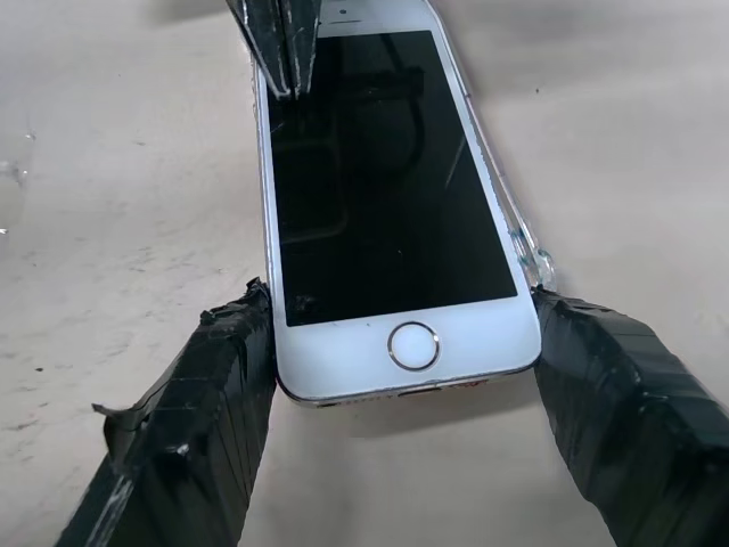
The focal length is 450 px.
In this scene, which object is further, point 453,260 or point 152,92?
point 152,92

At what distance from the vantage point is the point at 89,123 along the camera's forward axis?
13.3cm

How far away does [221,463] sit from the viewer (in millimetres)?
62

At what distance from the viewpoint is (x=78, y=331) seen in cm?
11.3

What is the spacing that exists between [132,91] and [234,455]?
119 mm

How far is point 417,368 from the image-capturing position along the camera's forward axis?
9.2 centimetres

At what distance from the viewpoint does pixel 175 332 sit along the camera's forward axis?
111mm

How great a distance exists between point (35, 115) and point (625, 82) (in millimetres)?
177

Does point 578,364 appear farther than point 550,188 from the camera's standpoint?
No

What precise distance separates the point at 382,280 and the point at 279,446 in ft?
0.144

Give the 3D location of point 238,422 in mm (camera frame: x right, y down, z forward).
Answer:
(-18, 23, 69)

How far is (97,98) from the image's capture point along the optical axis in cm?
13.6

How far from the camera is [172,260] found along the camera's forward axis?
11.7cm

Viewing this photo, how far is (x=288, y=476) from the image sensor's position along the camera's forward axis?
9.9 cm

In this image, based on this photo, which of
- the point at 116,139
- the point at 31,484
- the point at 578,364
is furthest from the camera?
the point at 116,139

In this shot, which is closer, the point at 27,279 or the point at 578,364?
the point at 578,364

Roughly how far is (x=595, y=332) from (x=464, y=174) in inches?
2.11

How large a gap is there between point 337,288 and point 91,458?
2.75 inches

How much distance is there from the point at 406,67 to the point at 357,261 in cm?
6.4

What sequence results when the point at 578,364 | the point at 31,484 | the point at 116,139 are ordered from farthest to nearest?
1. the point at 116,139
2. the point at 31,484
3. the point at 578,364

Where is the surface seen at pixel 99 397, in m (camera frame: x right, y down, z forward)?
(-0.063, 0.030, 0.107)

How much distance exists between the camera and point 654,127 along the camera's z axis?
4.89 inches

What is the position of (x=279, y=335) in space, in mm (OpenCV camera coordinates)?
(-17, 13, 94)
